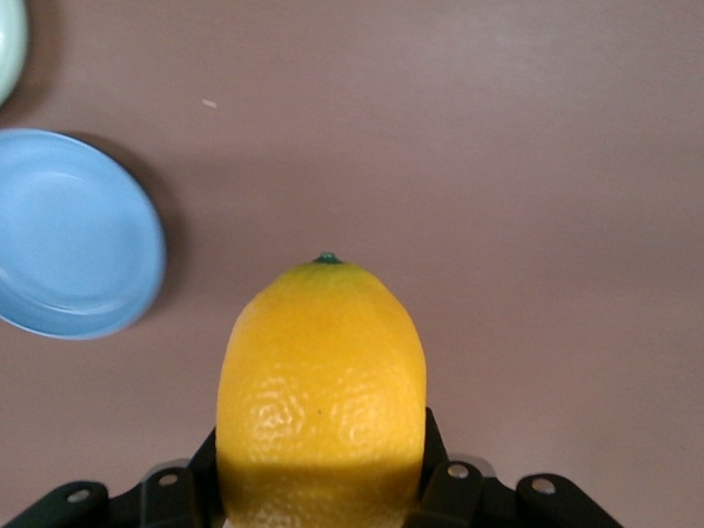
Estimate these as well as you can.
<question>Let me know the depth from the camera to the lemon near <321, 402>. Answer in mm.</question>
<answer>107 millimetres</answer>
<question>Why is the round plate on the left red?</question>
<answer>The round plate on the left is actually blue, not red.</answer>
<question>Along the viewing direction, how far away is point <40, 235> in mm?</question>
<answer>429 millimetres</answer>
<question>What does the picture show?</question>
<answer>A black gripper holds a yellow lemon above a brownish surface, with a blue plate and part of a pale green item at the left.</answer>
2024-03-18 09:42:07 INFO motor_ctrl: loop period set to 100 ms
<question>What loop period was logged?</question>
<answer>100 ms</answer>
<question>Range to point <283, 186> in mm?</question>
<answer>423 millimetres</answer>
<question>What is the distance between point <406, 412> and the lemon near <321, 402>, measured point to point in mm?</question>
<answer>24 millimetres</answer>
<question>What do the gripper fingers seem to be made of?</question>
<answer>They seem to be made of black plastic, with metal screws.</answer>
